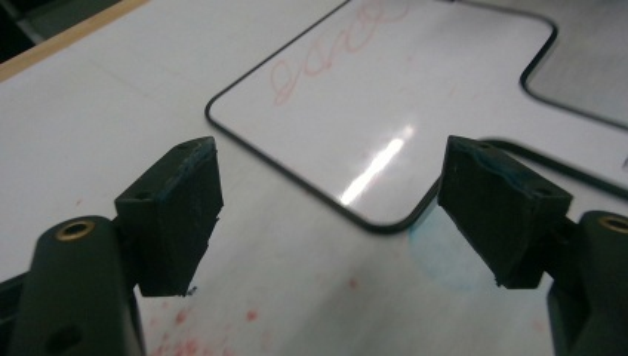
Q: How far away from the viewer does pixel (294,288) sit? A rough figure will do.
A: 14 centimeters.
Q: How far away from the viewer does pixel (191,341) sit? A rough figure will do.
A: 13 centimeters.
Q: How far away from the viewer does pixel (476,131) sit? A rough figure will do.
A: 17 centimeters.
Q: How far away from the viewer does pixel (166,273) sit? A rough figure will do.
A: 8 centimeters.
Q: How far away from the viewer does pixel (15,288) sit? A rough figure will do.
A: 6 centimeters.
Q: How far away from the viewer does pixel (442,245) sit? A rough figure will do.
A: 14 centimeters.
